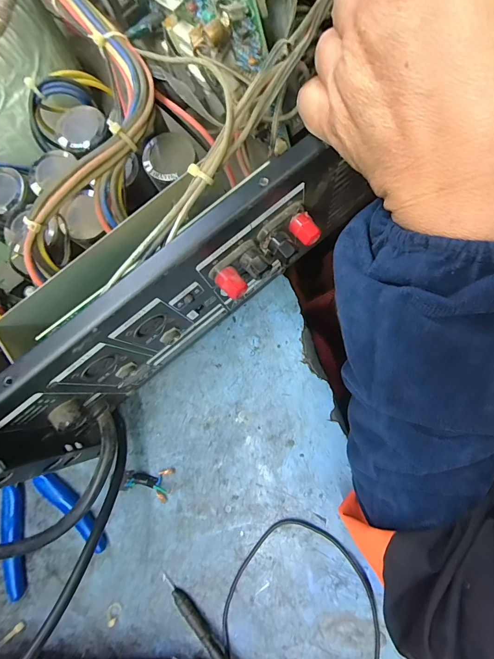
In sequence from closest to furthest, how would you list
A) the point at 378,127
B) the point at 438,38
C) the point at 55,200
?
the point at 438,38 < the point at 378,127 < the point at 55,200

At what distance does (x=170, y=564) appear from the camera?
0.298 meters

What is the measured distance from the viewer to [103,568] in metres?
0.307

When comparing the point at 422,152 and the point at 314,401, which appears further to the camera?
the point at 314,401

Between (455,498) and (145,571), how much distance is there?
248mm

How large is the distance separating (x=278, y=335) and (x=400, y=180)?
187 mm

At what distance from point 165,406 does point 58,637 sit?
0.200m

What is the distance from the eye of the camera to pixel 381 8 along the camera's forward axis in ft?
0.399

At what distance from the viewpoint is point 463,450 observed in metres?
0.170

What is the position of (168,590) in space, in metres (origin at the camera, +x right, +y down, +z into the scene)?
(-0.060, 0.209, 0.294)

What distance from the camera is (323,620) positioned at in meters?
0.274

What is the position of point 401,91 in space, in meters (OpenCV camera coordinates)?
(0.057, -0.087, 0.126)

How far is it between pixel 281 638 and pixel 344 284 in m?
0.285

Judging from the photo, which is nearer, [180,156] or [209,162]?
[209,162]

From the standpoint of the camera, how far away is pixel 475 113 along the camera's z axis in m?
0.109

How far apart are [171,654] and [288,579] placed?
0.105m

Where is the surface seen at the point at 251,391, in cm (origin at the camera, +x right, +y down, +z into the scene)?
(0.6, 5.3, 30.9)

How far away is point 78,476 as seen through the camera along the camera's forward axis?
32.6 cm

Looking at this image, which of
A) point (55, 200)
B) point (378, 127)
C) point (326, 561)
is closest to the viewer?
point (378, 127)

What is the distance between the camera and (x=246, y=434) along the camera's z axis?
1.004ft

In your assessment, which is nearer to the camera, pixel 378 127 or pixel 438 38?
pixel 438 38

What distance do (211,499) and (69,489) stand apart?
12.1cm

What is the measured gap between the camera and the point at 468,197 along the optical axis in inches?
4.64
